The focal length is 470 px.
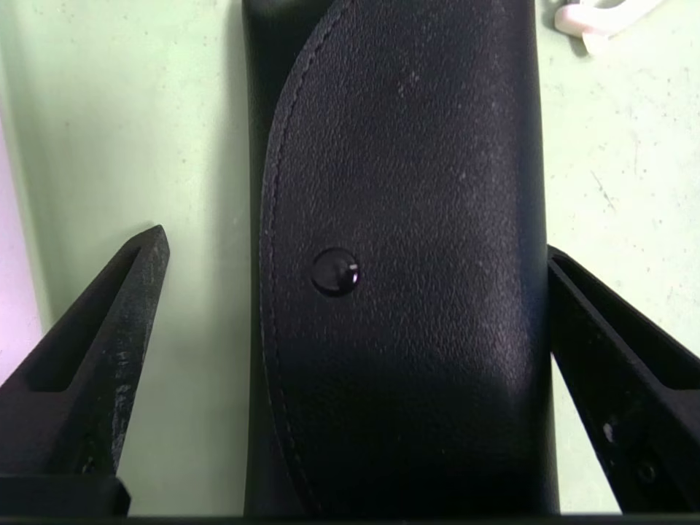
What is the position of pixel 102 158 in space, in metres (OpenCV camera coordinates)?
(-0.060, -0.025, 0.109)

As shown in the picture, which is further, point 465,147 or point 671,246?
point 671,246

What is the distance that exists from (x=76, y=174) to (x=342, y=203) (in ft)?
0.225

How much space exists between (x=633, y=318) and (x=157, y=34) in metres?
0.122

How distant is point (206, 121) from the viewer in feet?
0.374

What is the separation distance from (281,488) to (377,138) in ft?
0.225

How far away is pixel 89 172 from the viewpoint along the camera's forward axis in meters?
0.108

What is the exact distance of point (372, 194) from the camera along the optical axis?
86 millimetres

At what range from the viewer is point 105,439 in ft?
0.247

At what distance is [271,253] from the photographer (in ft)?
0.282

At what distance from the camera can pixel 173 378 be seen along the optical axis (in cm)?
11.0

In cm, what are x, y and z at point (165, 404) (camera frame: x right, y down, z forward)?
(-4.5, 3.4, 10.9)

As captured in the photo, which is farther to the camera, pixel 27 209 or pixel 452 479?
pixel 27 209

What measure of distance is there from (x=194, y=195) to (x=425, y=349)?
2.64 inches

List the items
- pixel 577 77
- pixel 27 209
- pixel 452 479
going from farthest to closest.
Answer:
pixel 577 77 → pixel 27 209 → pixel 452 479

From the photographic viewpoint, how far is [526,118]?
9.0 cm

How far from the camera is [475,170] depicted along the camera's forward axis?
0.286ft

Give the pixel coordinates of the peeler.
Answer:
(604,17)
